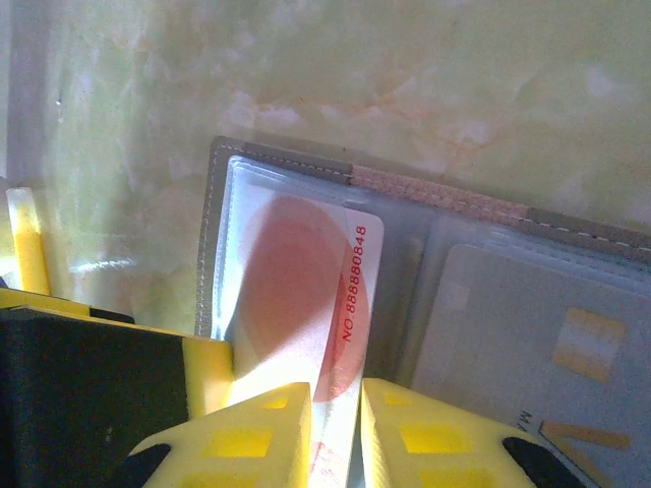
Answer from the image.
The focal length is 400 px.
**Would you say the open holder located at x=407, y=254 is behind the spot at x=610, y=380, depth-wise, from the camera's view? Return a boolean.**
true

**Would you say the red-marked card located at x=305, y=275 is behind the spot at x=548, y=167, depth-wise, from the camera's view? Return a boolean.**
true

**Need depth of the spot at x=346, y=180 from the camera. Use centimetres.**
10.7

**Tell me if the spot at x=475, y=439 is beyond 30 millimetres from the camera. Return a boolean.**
true

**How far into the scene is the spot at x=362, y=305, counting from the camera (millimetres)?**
98

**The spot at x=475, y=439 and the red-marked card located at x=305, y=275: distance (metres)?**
0.058

